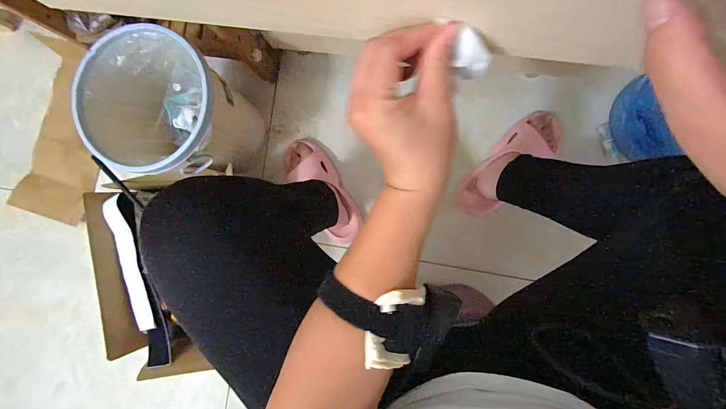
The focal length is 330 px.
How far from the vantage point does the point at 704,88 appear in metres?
0.125

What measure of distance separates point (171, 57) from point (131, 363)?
73.5cm

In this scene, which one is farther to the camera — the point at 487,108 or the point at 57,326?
the point at 57,326

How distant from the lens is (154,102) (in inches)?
25.09

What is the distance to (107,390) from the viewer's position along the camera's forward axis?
0.821m

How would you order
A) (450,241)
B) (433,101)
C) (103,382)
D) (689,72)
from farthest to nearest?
(103,382) → (450,241) → (433,101) → (689,72)

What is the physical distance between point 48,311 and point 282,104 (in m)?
0.807

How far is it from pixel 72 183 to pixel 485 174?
1.047 m

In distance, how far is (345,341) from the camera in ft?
0.822

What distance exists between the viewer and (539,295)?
0.432m

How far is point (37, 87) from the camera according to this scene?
35.51 inches

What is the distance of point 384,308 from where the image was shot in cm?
23.1

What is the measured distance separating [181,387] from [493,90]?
40.14 inches

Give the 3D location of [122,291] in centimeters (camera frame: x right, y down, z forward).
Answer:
(-46.7, 16.9, 64.3)

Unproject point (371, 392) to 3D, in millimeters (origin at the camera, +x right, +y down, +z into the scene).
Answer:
(6, 139, 245)

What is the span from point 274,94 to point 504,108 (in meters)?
0.523

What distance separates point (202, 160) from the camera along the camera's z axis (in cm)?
57.5

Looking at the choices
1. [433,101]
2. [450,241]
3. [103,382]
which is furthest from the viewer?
[103,382]

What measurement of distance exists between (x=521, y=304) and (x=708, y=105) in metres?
0.363

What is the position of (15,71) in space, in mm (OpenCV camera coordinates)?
(-923, -352, 879)

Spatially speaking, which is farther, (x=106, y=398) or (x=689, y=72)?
(x=106, y=398)

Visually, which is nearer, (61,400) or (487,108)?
(487,108)

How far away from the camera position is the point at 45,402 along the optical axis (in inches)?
33.06
